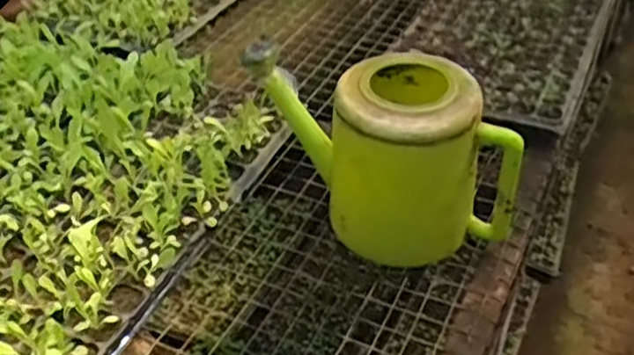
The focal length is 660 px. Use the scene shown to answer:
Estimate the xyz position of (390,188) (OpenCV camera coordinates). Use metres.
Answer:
(0.074, 0.011, 0.669)

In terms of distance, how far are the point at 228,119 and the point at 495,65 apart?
0.484m

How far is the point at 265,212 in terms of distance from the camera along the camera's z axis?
2139 mm

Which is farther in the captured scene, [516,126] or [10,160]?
[516,126]

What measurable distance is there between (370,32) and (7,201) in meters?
0.740

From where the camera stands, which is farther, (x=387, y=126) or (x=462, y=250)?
(x=462, y=250)

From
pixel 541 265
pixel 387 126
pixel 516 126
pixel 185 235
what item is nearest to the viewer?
pixel 387 126

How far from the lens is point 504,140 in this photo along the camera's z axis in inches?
26.26

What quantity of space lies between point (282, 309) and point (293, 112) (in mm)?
1036

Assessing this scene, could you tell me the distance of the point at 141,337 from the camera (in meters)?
1.668

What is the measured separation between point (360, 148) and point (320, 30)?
664 mm

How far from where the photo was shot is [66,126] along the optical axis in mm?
855

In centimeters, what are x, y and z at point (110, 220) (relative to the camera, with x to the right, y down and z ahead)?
(-23.4, 4.8, 75.4)

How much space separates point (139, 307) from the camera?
650mm

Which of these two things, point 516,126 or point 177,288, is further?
point 177,288

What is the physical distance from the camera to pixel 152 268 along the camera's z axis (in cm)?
67.3

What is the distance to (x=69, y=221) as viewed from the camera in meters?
0.737

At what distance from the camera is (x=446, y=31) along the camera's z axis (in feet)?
4.070

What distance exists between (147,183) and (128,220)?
61 millimetres

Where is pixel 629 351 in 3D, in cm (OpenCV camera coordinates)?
(81.2, 45.2, 172.9)

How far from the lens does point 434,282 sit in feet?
2.314

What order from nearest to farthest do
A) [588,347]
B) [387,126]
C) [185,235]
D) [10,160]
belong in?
[387,126] → [185,235] → [10,160] → [588,347]

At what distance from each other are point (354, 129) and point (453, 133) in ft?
0.314
